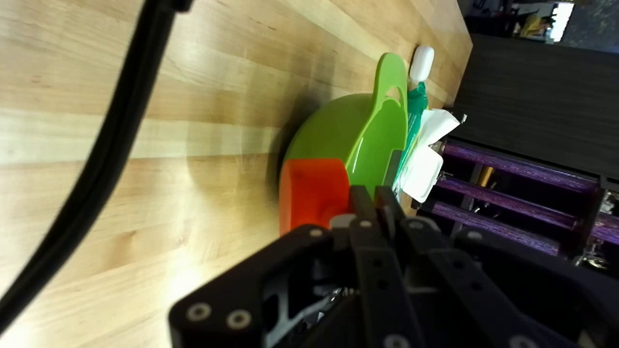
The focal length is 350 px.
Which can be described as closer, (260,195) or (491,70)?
(260,195)

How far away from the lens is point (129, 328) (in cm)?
26.8

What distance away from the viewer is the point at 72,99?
184mm

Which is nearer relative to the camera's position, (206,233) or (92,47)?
(92,47)

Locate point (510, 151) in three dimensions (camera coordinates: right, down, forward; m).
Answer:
(0.727, -0.081, 1.288)

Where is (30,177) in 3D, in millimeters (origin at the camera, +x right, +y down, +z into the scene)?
(-141, 2, 179)

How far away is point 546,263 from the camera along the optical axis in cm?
10.6

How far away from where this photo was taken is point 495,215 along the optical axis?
1119mm

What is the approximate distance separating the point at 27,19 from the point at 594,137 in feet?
4.77

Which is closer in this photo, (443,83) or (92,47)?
(92,47)

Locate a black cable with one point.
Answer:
(96, 159)

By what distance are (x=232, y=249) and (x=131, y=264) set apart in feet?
0.36

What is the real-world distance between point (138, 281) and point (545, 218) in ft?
3.60

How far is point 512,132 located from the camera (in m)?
1.28

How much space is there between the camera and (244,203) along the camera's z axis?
342 mm

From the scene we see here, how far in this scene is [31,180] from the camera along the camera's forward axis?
0.590 ft

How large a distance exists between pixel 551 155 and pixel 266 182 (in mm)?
1234

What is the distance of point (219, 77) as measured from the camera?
0.26 meters
